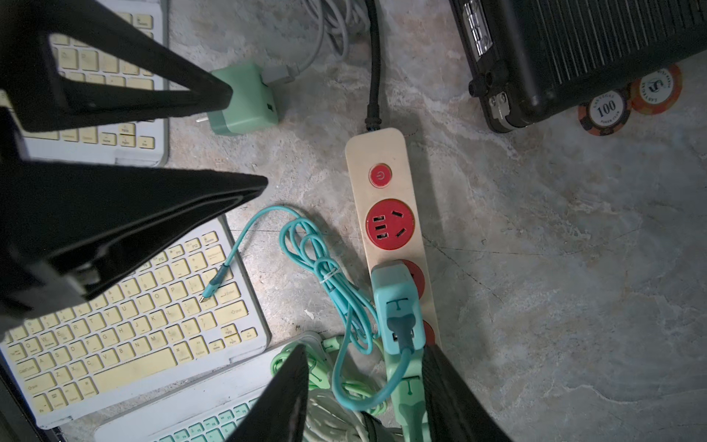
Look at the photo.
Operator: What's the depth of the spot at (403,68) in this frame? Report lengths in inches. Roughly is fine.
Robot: 8 in.
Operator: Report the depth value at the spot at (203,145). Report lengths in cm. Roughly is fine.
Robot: 22 cm.
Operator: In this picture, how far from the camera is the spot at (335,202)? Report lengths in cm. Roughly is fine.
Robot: 22 cm.
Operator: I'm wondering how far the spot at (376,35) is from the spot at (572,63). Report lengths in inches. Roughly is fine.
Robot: 5 in.
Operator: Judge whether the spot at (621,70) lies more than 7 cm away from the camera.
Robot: Yes.
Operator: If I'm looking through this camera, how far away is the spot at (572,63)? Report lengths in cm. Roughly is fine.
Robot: 15 cm.
